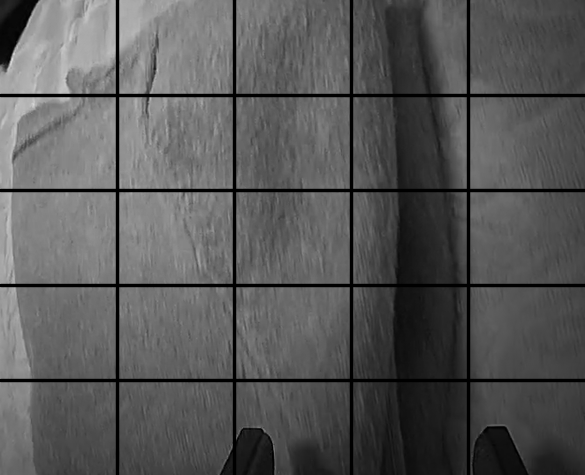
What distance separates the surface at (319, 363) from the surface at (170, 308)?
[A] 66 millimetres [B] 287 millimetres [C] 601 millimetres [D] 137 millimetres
A
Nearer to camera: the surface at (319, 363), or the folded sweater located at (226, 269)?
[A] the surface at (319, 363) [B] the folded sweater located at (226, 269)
A
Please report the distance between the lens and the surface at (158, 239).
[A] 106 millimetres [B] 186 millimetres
B
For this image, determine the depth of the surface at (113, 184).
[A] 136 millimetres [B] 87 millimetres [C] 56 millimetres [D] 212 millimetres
D
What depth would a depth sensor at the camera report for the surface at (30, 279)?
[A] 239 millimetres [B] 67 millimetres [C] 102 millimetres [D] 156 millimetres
A
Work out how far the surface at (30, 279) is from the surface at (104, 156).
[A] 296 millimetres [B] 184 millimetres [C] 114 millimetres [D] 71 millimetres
D
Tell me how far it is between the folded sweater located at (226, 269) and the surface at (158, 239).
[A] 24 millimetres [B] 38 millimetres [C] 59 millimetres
B
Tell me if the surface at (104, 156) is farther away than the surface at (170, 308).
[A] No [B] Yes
B
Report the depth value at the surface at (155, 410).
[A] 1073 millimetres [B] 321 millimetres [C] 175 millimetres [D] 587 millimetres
C
